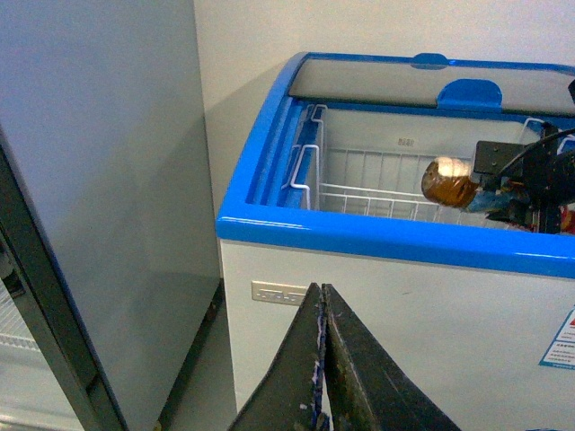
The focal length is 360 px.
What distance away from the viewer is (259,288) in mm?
338

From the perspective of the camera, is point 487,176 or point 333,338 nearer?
point 333,338

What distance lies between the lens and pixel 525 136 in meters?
0.693

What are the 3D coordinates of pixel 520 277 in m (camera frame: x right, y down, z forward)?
(0.188, 0.046, 0.287)

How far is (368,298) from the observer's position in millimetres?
322

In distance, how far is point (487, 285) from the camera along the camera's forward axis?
0.969 ft

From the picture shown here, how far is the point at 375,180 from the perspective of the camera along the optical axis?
825 millimetres

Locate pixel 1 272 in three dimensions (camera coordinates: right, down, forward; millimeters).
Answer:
(-337, 61, 418)

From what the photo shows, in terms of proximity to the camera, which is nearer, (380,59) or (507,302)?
(507,302)

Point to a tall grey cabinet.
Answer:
(90, 180)

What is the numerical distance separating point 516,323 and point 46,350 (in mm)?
577

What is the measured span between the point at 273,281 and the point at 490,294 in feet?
0.615

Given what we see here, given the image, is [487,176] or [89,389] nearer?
[487,176]

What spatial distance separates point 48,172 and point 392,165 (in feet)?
2.109

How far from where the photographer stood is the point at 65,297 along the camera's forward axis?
48.1cm

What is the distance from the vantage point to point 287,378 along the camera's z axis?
65 millimetres

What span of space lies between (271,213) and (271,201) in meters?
0.048

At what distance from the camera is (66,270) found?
0.476 metres
